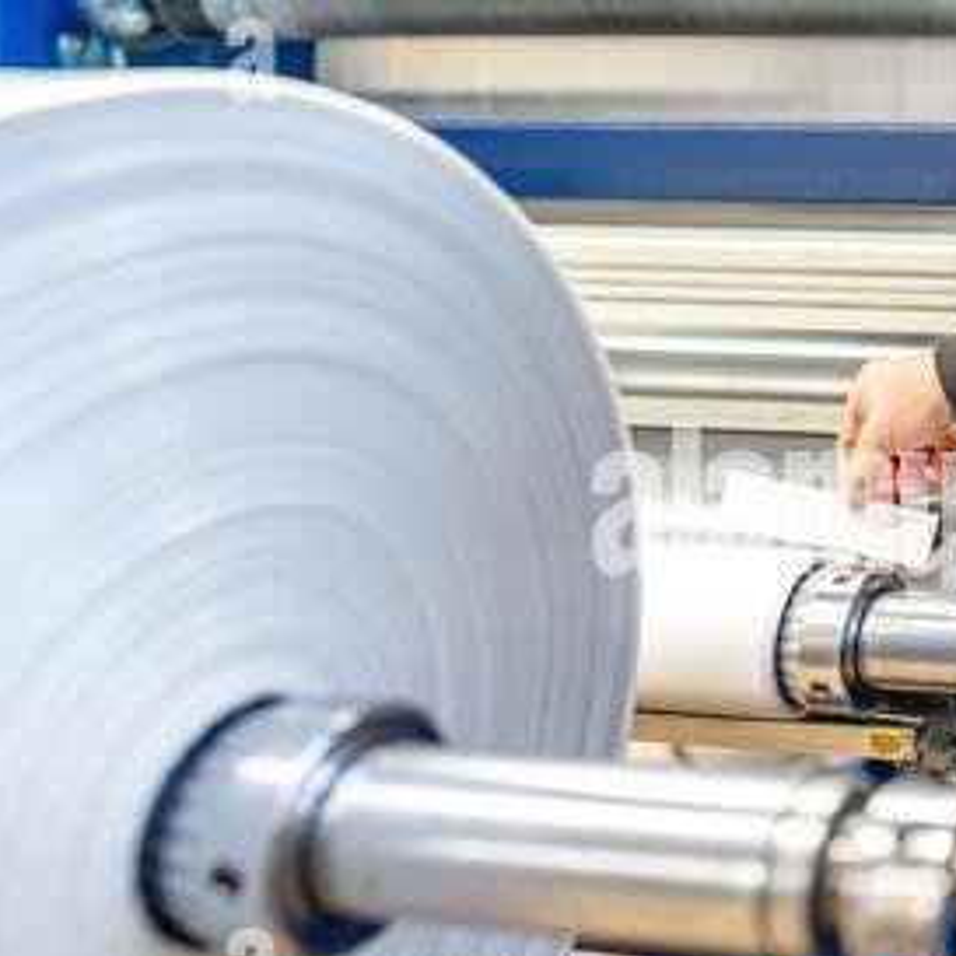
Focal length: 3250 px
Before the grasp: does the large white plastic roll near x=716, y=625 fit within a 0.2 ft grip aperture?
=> no
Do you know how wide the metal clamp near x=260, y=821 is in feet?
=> 0.5 ft
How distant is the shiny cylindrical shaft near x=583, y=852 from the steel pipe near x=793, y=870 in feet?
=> roughly 0.4 ft
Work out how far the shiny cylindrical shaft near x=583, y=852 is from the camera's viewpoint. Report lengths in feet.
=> 5.5 ft from the camera.
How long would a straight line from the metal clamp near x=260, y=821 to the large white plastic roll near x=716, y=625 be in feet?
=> Approximately 2.5 ft.
